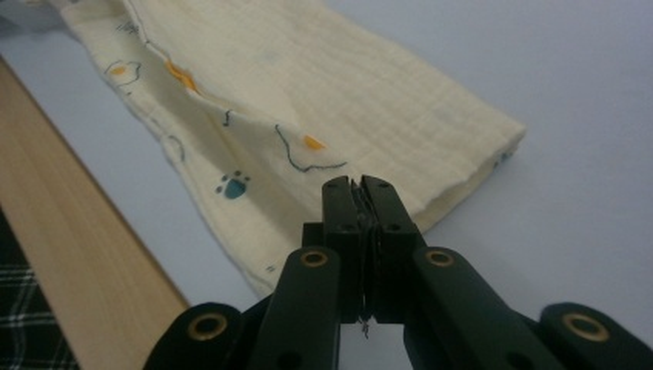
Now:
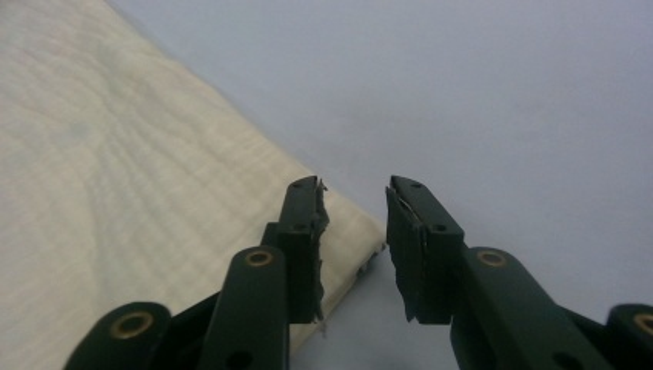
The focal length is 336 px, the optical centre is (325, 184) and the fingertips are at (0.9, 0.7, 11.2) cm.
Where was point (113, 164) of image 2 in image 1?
[306, 76]
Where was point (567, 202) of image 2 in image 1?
out of view
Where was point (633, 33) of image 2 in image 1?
out of view
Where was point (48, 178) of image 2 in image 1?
[256, 83]
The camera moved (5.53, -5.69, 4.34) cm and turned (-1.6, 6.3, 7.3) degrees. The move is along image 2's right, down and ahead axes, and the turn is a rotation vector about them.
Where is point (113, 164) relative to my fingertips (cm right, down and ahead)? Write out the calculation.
Same point in image 1: (306, 76)
Lens distortion: small
Corrected for the turn = (306, 76) rotated by (1.6, -6.3, -7.3) degrees = (254, 70)
Disparity in x = 254 - 113 = 141 px
Pixels from centre = 254 - 325 = -71 px
Depth = (focal length * move right - pixels from centre * move ahead) / disparity = (336 * 5.53 - (-71) * 4.34) / 141 = (1858.08 - (-308.14)) / 141 = 2166.22 / 141 = 15.4 cm
Right of the camera = (x - centre x) * depth / focal length = (113 - 325) * 15.4 / 336 = -9.7 cm
Down from the camera = (y - centre y) * depth / focal length = (164 - 184) * 15.4 / 336 = -0.9 cm
Offset = (right, down, depth) - fingertips = (-9.7, -0.9, 15.4) - (0.9, 0.7, 11.2) = (-10.6, -1.6, 4.2) cm
Between the fingers? no
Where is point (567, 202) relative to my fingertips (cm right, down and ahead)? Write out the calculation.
Same point in image 1: out of view, so can't triangulate
Depth by eye ~ 13.0 cm
Right of the camera = (x - centre x) * depth / focal length = (567 - 325) * 13.0 / 336 = 9.4 cm
Down from the camera = (y - centre y) * depth / focal length = (202 - 184) * 13.0 / 336 = 0.7 cm
Offset = (right, down, depth) - fingertips = (9.4, 0.7, 13.0) - (0.9, 0.7, 11.2) = (8.5, 0.0, 1.8) cm
Between the fingers? no
